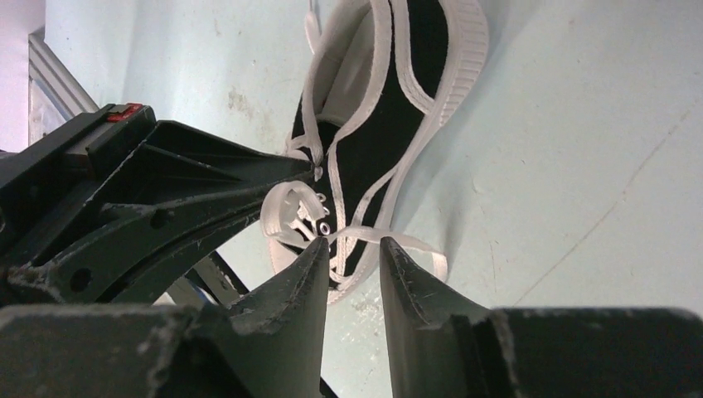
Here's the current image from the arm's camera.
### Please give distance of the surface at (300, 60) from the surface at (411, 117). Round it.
About 14 cm.

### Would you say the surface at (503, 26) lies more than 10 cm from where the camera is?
Yes.

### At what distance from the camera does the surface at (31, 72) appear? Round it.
About 57 cm.

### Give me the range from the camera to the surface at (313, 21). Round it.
About 26 cm.

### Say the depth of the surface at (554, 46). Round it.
About 19 cm.

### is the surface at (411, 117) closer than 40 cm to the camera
Yes.

